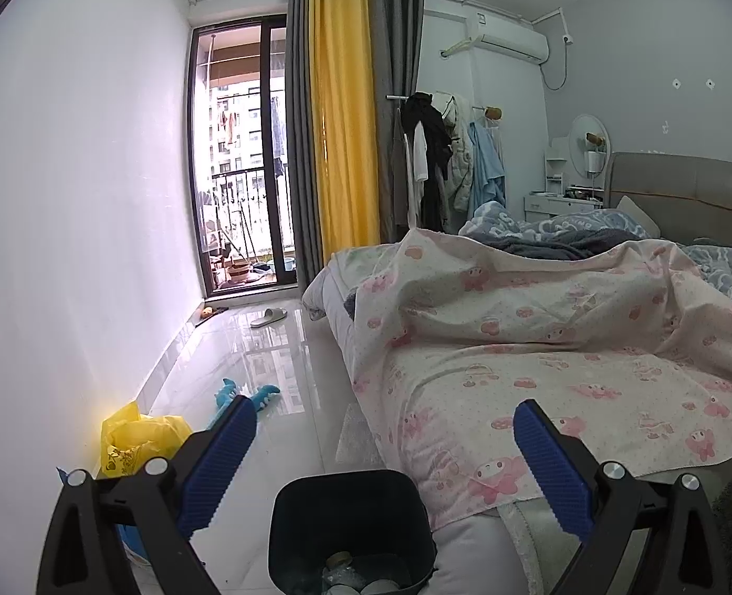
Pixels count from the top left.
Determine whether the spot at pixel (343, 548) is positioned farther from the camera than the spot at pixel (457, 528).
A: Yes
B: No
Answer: A
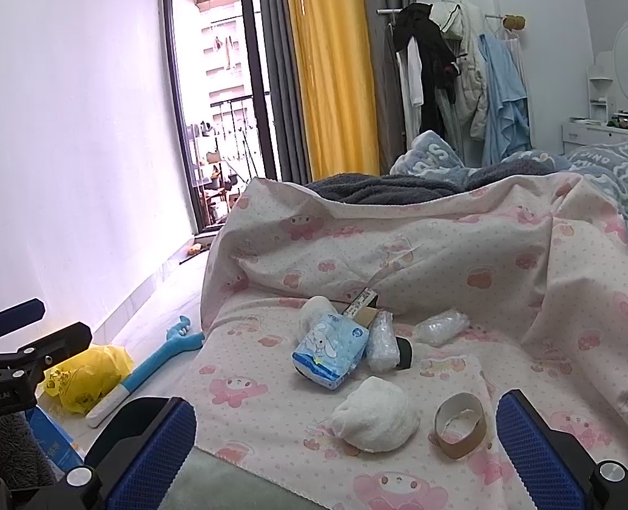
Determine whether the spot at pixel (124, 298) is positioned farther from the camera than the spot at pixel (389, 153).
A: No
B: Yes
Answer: A
